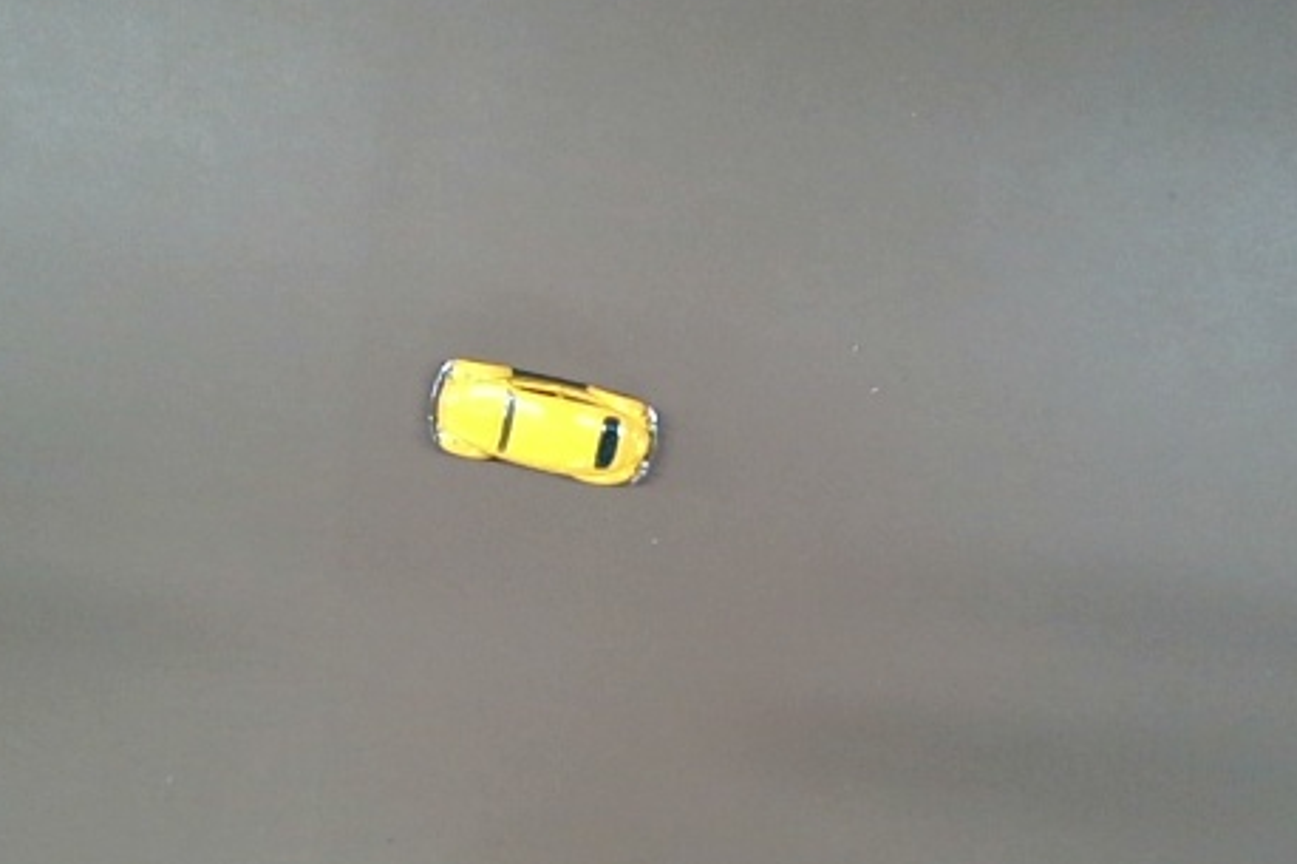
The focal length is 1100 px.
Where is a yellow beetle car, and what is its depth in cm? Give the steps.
Position in the image: (502, 415)
Edges: (432, 400), (656, 448)
Size in pixels = √((656 - 432)² + (448 - 400)²) = 229 px
True size ≈ 11.3 cm
Depth = focal length · true size / size in pixels = 1100 · 11.3 / 229 = 54.3 cm
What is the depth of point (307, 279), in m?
0.545
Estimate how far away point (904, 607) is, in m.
0.574
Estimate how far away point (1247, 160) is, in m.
0.516
